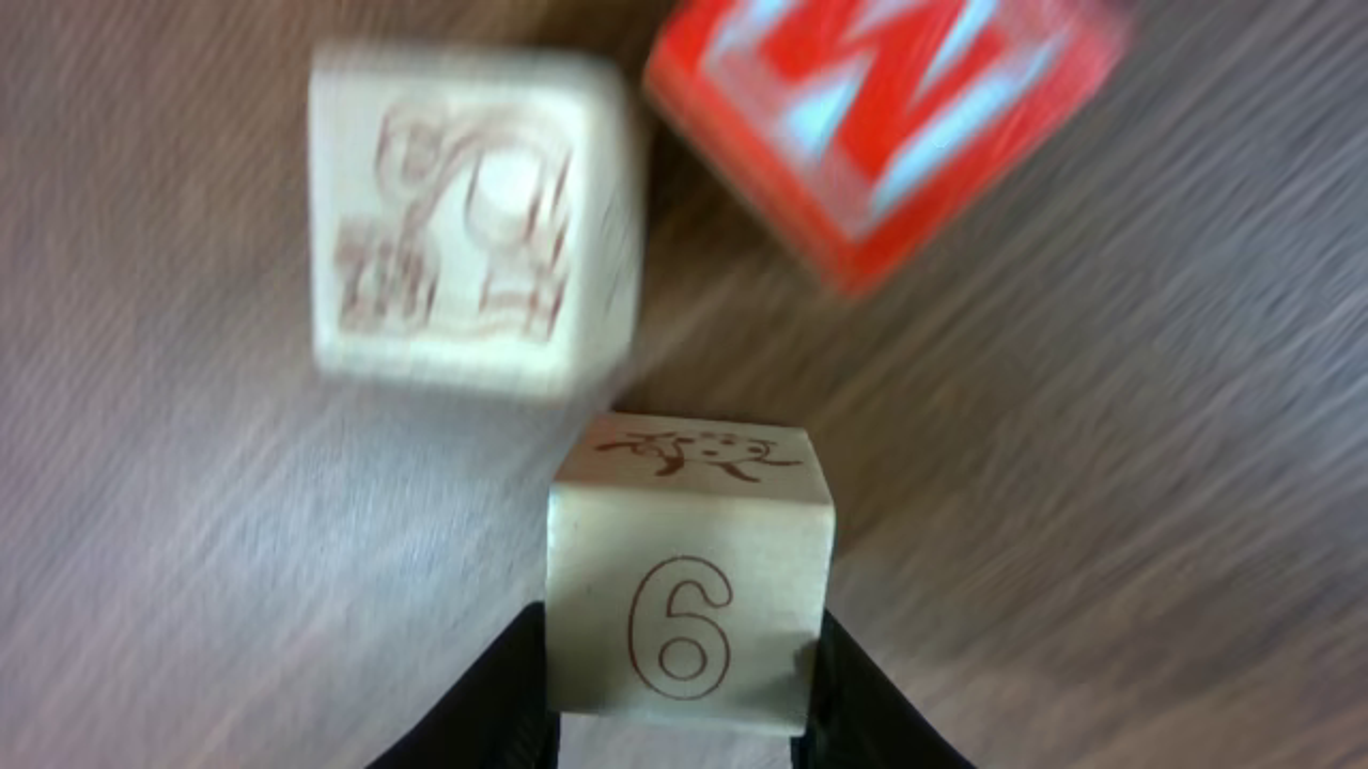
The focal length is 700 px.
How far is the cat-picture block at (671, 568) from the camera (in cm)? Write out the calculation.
Real size ≈ 3.1 cm
Endpoints: (548, 555), (826, 585)
Size in the image = sqrt((826 - 548)^2 + (585 - 555)^2) = 280 px
Distance = focal length * real size / size in the image = 700 * 3.1 / 280 = 7.8 cm
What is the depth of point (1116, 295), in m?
0.090
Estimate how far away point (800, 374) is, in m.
0.098
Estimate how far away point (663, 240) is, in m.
0.096
